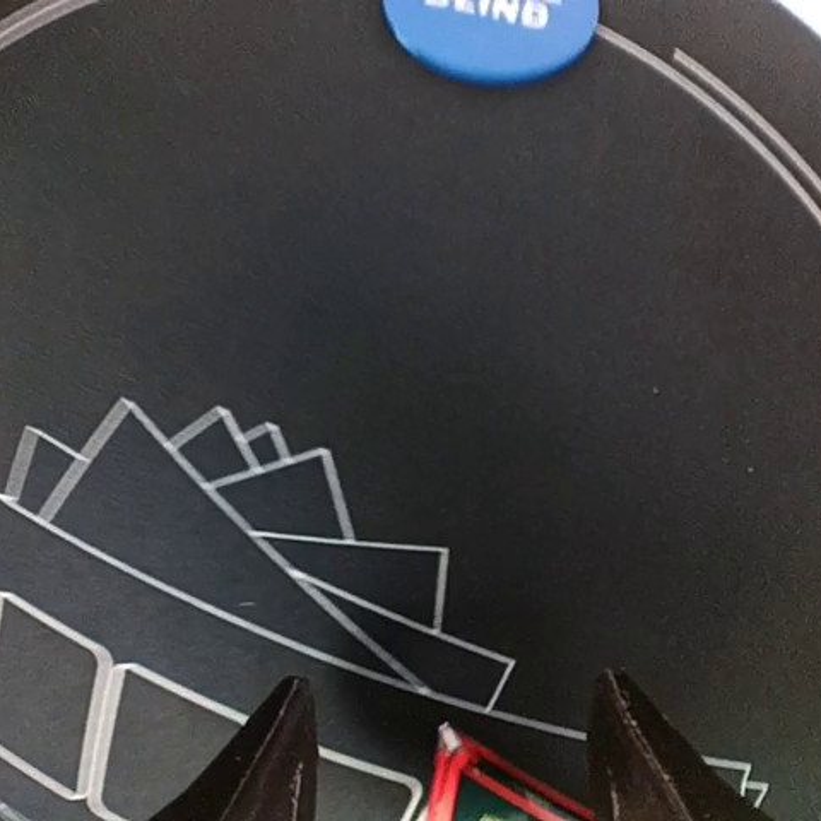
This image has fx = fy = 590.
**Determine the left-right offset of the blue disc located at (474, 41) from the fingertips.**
right: 5mm

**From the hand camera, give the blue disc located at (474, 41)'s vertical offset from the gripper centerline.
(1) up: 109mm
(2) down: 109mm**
1

